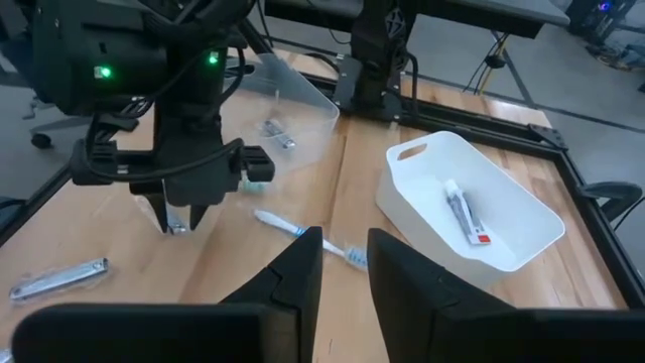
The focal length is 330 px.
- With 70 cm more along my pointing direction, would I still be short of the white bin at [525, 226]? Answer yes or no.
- no
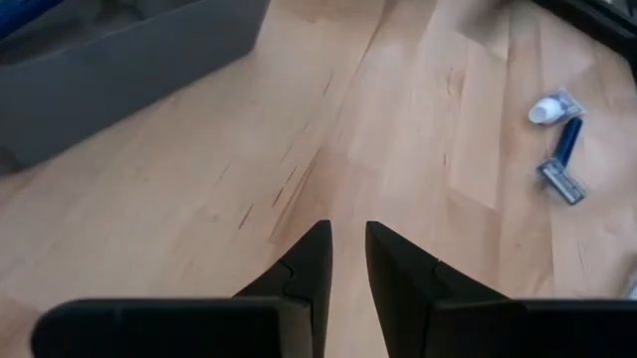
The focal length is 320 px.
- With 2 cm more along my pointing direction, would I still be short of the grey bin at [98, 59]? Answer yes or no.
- yes
